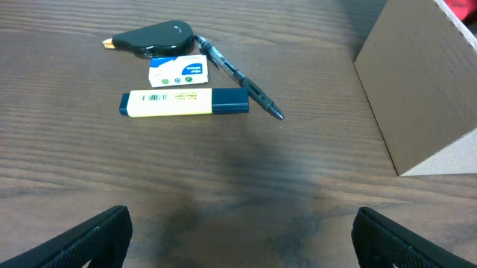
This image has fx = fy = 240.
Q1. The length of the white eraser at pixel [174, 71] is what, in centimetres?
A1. 5.5 centimetres.

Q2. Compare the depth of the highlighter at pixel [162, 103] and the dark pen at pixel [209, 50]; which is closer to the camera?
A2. The highlighter.

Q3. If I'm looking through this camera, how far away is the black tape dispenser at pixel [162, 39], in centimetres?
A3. 25.3 centimetres.

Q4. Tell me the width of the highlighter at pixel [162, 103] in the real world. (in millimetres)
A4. 25 millimetres.

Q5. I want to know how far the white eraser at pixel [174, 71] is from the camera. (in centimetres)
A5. 23.3 centimetres.

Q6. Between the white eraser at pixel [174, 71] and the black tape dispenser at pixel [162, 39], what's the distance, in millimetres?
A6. 48 millimetres.

